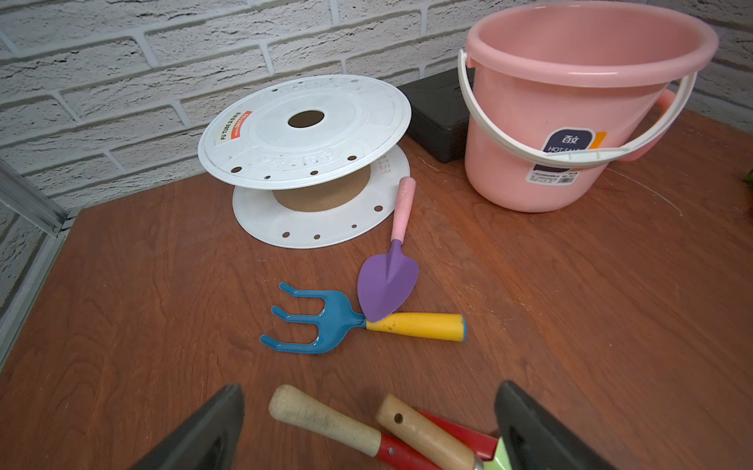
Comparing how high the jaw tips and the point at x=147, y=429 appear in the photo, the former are higher.
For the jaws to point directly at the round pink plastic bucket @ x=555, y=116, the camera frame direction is up.
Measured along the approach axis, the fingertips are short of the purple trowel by 8.0 inches.
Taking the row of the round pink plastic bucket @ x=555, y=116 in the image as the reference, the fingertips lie below it.
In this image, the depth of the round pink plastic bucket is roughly 9.9 inches.
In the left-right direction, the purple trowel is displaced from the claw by 0.8 inches right.
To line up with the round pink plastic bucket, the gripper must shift right.
